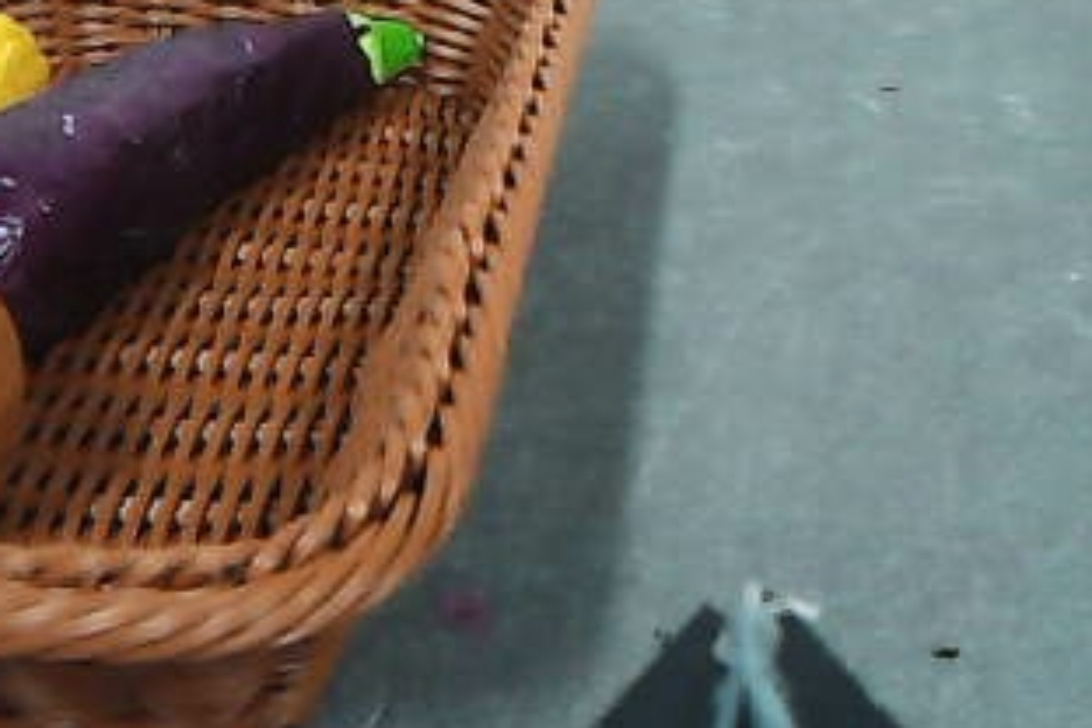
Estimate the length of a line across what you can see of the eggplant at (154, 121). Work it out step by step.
Physical span ≈ 3.8 cm
Edge pixels: (105, 59), (217, 202)
Span in the image = √((217 − 105)² + (202 − 59)²) = 182 px
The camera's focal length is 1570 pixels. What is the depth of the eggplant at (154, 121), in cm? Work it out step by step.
Depth = focal length × physical span ÷ span in the image = 1570 × 3.8 ÷ 182 = 32.8 cm
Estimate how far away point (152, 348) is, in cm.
33.1
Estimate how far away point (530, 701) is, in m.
0.277
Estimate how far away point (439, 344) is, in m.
0.254
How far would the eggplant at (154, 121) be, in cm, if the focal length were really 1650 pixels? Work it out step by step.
Depth = focal length × physical span ÷ span in the image = 1650 × 3.8 ÷ 182 = 34.5 cm
